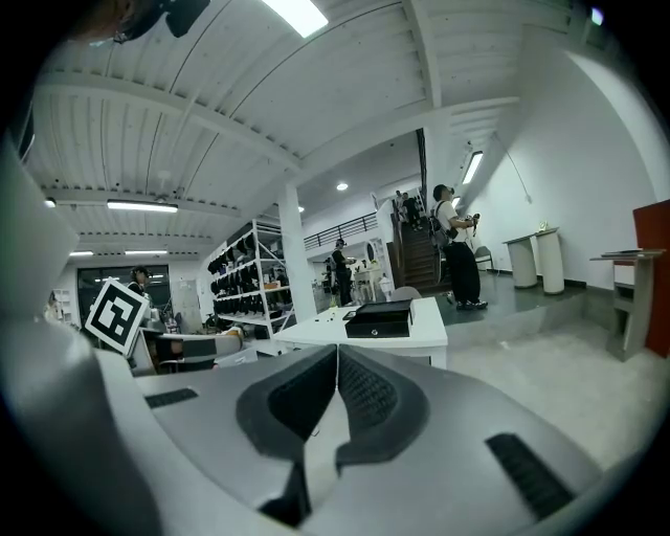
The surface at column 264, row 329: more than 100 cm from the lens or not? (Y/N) Y
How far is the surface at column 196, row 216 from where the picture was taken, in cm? around 282.0 cm
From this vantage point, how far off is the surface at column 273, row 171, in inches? around 92.4 in
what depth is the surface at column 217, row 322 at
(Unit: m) around 2.907 m
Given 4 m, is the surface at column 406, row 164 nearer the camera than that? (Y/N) N
